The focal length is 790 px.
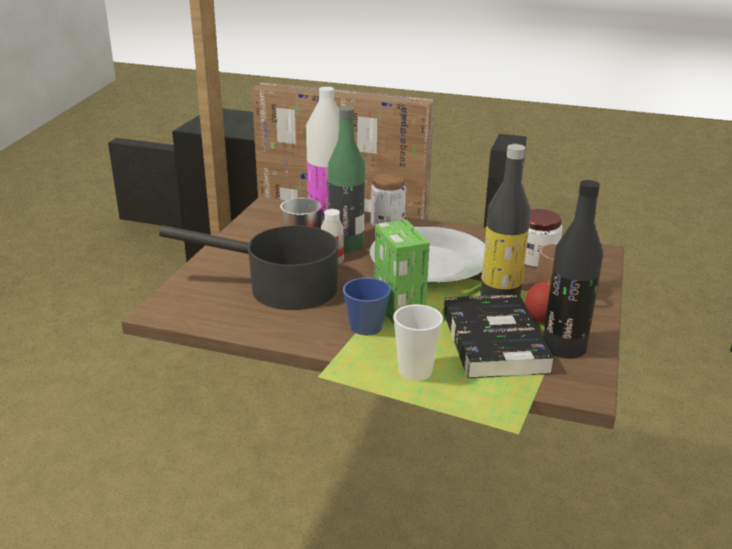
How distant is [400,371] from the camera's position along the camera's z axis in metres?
1.273

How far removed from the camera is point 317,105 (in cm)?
164.2

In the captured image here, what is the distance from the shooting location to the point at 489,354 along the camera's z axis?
1.275 metres

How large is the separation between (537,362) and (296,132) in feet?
5.252

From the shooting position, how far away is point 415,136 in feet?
8.311

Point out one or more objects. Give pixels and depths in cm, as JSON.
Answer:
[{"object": "cup", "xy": [416, 341], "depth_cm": 121.6}, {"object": "jar", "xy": [387, 199], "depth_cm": 171.5}, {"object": "bottle", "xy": [575, 279], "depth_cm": 125.2}]

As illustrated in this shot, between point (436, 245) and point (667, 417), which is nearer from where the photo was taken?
point (436, 245)

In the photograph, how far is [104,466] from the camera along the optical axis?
2325 millimetres

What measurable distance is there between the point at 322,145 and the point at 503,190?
444 millimetres

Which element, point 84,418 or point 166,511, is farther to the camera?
point 84,418

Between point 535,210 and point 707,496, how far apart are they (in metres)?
1.170

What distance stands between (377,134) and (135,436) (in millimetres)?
1230

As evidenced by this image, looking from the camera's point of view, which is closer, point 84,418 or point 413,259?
point 413,259

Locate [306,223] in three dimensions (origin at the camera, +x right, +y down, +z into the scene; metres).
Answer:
(-0.121, -0.104, 1.612)

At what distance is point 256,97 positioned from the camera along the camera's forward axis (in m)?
2.639

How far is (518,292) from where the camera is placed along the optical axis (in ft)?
4.807

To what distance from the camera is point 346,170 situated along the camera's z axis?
1570mm

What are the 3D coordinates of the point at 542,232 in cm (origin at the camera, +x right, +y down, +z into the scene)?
(35.2, -8.3, 156.9)
